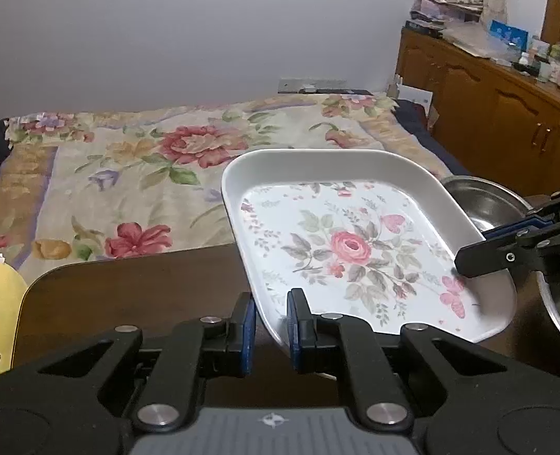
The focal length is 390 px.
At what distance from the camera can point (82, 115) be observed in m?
1.15

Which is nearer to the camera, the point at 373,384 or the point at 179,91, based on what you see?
the point at 373,384

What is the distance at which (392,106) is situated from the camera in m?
1.39

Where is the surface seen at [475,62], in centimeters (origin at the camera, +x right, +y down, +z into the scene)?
(93.1, -77.5, 156.0)

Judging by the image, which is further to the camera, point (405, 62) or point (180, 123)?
point (405, 62)

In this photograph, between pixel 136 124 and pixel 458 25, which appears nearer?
pixel 136 124

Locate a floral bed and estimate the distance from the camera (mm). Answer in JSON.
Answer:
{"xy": [147, 172], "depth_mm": 942}

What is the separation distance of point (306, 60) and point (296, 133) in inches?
41.18

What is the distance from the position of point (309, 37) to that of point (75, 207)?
1.65 m

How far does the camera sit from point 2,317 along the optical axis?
37.8 centimetres

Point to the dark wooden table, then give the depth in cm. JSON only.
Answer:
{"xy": [126, 286], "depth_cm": 30.7}

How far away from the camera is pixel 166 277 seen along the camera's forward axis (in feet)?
1.05

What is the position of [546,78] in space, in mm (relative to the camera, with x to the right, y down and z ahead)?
(1248, -683, 1407)

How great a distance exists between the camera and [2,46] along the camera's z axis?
1.44 metres

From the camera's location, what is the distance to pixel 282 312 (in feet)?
0.56

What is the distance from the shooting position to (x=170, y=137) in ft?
3.63

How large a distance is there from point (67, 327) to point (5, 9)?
6.425ft

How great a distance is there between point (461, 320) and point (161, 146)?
3.335ft

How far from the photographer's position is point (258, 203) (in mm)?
220
